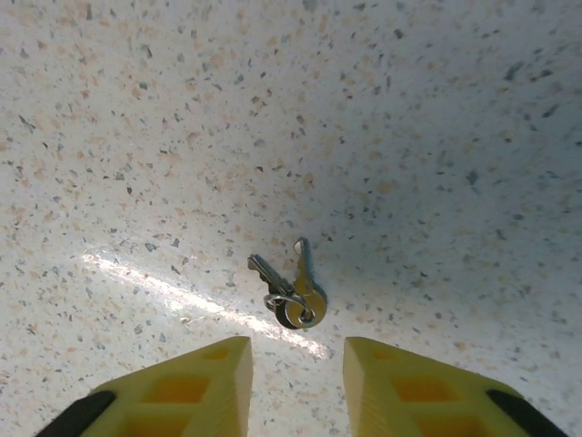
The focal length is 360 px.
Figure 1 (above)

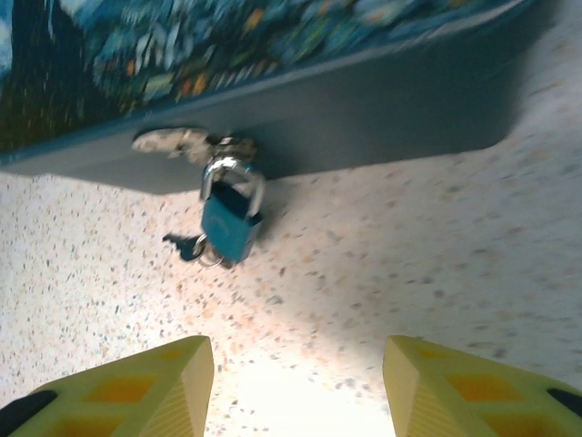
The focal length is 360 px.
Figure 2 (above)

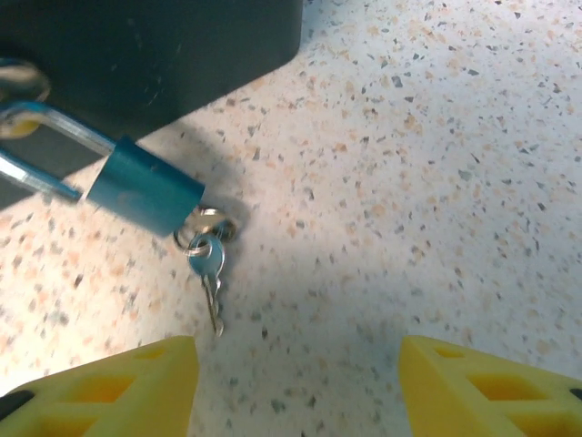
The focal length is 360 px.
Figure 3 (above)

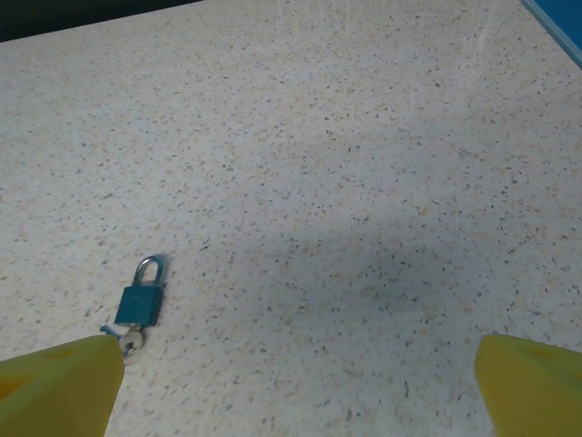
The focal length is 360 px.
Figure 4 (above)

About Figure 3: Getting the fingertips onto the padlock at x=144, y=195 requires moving 0.04 m to the left, 0.04 m up and 0.02 m forward.
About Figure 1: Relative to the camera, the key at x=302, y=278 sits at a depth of 0.12 m.
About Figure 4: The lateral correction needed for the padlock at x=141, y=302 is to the left.
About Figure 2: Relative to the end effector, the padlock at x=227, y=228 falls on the left.
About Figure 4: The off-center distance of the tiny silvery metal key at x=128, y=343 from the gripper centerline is 0.10 m to the left.
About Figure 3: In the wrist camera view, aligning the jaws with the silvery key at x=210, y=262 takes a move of 0.03 m to the left and 0.01 m up.
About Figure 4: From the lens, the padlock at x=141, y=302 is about 0.22 m away.
